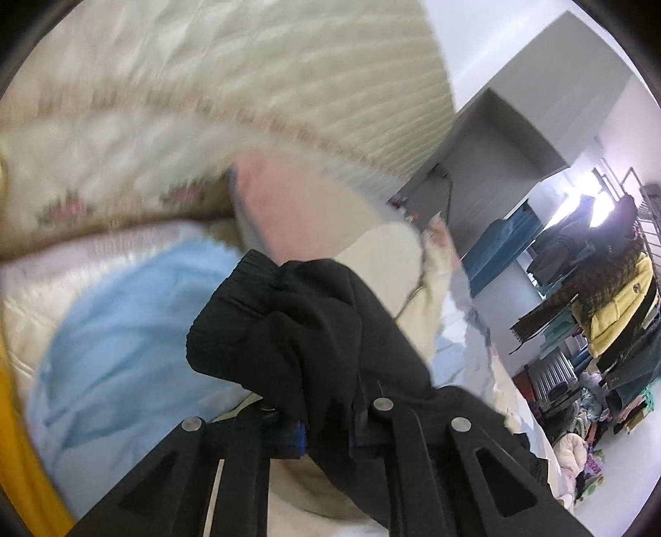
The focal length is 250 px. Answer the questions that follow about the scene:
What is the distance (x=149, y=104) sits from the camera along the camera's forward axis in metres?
0.132

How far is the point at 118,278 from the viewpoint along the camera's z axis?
0.519ft

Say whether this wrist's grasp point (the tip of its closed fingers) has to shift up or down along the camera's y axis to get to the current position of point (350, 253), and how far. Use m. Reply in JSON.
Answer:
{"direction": "up", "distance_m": 0.076}

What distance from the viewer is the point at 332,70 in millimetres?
237

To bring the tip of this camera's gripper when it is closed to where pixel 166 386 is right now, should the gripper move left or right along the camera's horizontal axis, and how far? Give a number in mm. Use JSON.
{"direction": "left", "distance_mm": 120}

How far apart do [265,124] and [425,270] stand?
1.121 feet

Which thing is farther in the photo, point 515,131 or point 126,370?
point 515,131

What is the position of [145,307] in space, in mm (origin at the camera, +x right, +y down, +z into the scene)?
(-151, 16, 172)

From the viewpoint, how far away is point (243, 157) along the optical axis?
25.1 centimetres

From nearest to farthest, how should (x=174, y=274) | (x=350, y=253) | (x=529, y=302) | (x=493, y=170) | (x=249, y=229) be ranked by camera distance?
(x=174, y=274) < (x=249, y=229) < (x=350, y=253) < (x=493, y=170) < (x=529, y=302)

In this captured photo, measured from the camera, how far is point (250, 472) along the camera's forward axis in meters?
0.048

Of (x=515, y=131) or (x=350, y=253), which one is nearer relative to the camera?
(x=350, y=253)

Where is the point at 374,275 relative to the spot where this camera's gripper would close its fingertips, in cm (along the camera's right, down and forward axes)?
(5.8, -5.1, 17.5)

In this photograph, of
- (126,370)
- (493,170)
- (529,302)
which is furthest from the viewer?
(529,302)

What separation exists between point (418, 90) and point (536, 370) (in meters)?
2.483

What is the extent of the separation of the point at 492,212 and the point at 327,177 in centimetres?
111.6

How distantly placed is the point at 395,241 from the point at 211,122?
1.015 feet

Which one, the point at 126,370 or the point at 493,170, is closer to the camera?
the point at 126,370

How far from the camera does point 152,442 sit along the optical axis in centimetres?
12.0

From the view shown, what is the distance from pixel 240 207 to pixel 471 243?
1231 mm

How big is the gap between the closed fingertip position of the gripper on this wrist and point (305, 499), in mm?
130

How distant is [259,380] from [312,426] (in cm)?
2.5

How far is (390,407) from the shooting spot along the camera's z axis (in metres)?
0.072

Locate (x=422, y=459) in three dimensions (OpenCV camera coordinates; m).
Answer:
(0.024, 0.043, 0.050)

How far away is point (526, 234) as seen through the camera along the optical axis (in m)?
1.548

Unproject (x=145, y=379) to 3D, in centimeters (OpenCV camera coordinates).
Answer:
(-13.4, 6.7, 14.3)

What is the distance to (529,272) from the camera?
4.286 feet
